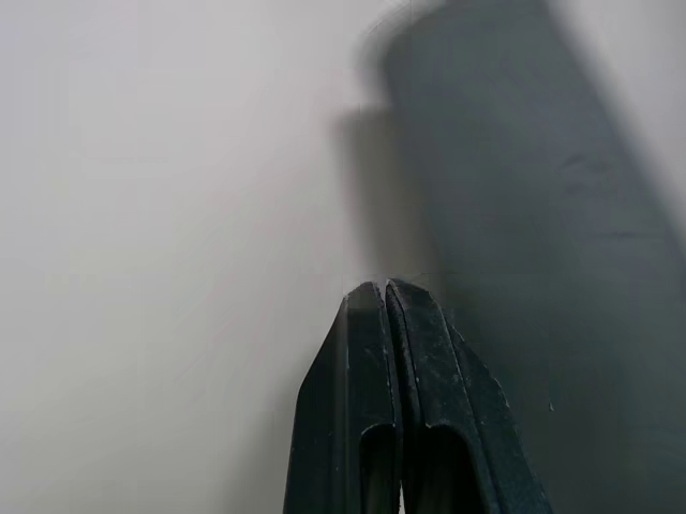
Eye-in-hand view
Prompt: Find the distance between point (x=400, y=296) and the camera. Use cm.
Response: 7.9 cm

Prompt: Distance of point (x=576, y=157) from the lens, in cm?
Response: 11.0 cm

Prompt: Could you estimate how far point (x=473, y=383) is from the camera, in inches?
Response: 2.5 in

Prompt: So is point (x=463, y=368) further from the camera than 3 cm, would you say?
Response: Yes

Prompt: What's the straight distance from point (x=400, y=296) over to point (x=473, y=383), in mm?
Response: 21 mm

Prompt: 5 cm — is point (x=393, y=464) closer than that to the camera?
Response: No

